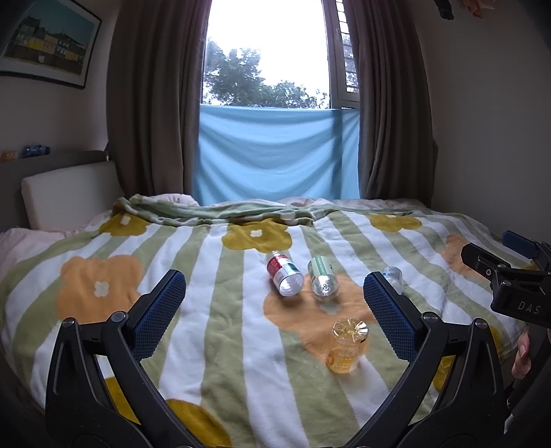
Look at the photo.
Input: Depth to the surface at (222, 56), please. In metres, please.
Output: 1.081 metres
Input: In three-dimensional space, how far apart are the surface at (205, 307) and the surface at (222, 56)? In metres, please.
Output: 1.403 metres
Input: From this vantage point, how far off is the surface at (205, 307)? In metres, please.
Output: 0.405 metres
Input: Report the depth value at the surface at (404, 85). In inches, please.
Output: 40.4 inches
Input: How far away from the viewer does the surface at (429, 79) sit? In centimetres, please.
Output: 96.3 centimetres
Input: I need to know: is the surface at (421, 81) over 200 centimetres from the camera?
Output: No
